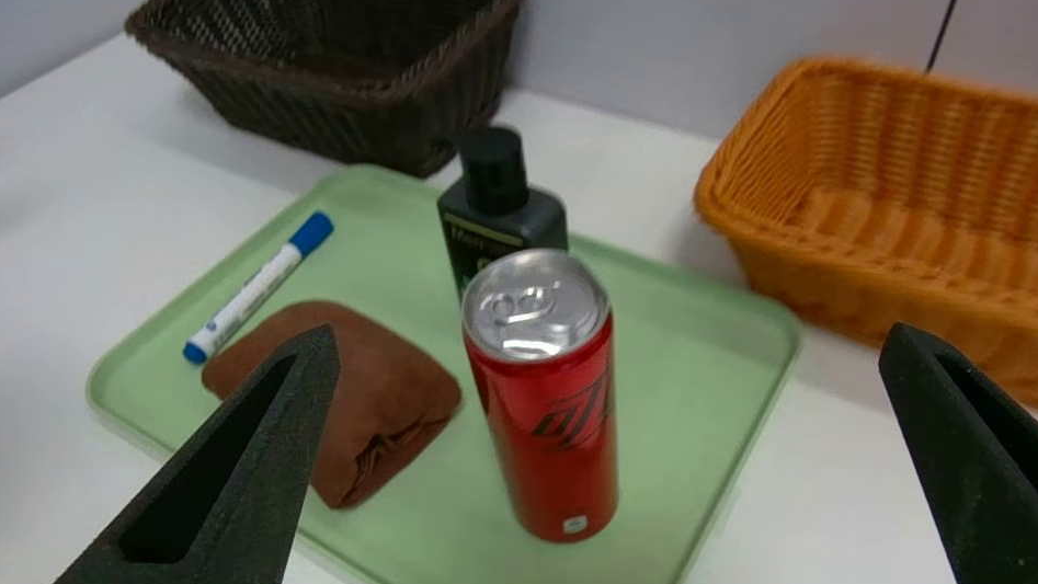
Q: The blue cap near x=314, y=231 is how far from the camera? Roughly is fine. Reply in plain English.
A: Maybe 51 cm.
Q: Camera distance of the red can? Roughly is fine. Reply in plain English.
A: 26 cm, roughly.
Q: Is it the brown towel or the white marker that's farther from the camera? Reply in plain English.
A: the white marker
